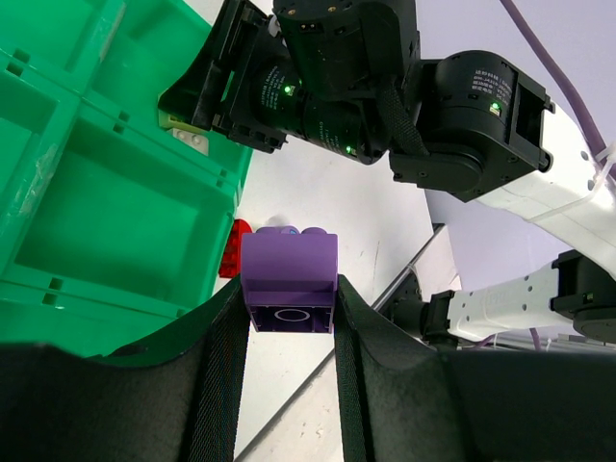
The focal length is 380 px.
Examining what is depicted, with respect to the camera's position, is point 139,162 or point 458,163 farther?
point 139,162

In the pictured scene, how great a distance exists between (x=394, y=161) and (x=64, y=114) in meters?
0.20

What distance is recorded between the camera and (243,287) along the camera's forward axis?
0.411ft

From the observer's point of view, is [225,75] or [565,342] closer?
[225,75]

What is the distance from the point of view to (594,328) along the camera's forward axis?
1.151 ft

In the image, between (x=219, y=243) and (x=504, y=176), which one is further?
(x=219, y=243)

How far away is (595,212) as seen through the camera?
0.811 ft

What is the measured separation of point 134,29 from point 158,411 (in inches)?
14.32

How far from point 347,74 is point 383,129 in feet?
0.18

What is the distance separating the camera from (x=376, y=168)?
2.165 feet

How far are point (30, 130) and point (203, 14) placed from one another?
0.732 ft

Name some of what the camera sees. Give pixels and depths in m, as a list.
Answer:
- purple brick [290,265]: 0.121 m

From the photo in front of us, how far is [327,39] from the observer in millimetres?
191

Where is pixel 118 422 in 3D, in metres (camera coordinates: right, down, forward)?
(-0.026, 0.026, 0.052)

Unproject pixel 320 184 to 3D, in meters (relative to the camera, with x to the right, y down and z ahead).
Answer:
(0.019, -0.071, 0.543)

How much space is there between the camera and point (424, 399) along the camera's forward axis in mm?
41

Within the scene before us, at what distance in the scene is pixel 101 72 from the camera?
32.2 cm

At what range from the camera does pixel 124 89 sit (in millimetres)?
337
